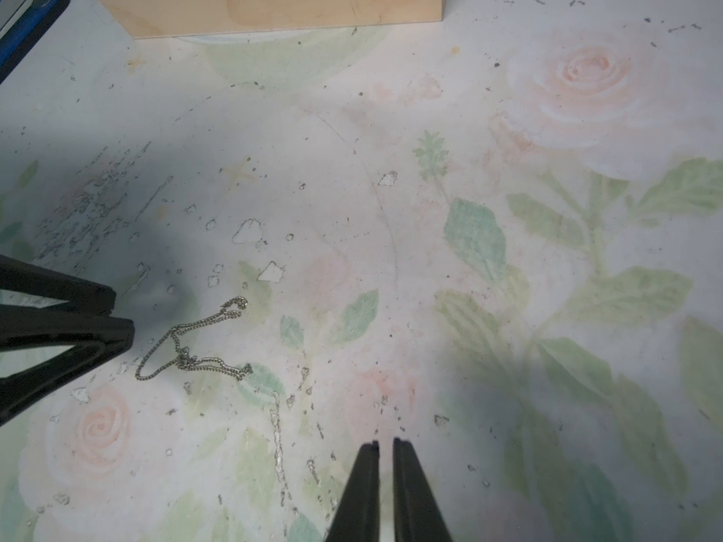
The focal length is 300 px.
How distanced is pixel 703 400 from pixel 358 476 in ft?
0.52

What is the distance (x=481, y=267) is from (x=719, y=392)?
113 mm

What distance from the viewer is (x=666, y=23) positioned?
0.19 meters

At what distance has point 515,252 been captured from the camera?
165 mm

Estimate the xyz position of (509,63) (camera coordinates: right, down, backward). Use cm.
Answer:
(10.2, -13.3, -20.8)

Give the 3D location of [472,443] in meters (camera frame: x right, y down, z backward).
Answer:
(0.054, 0.077, -0.141)

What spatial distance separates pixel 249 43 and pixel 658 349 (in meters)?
0.36

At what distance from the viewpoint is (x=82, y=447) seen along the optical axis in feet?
0.63

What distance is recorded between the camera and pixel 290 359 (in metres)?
0.18

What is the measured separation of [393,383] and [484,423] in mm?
48

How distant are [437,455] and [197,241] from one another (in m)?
0.20

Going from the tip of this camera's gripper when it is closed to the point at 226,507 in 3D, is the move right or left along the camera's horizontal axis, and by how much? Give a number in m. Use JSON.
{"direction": "left", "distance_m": 0.077}

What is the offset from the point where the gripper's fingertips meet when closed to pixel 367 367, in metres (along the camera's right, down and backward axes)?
(-0.002, -0.004, -0.072)

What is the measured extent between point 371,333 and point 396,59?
0.19m

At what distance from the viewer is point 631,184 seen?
0.16 meters

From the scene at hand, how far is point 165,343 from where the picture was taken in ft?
0.66

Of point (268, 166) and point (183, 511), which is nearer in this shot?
point (183, 511)

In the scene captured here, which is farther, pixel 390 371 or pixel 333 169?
pixel 333 169

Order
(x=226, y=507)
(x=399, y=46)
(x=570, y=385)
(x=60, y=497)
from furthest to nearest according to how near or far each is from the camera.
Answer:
(x=399, y=46), (x=60, y=497), (x=226, y=507), (x=570, y=385)

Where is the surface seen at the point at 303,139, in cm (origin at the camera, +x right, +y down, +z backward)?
(-4.2, -9.0, -23.1)

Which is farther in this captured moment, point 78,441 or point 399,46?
point 399,46

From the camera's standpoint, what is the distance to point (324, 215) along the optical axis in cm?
20.4

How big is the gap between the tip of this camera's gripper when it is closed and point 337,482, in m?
0.07

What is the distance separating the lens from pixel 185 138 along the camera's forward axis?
0.860ft

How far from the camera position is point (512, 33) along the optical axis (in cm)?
21.5

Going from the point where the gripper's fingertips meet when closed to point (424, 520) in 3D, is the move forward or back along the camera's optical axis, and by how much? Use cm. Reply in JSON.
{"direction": "back", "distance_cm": 3.2}

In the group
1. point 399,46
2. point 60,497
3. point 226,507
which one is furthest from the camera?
point 399,46
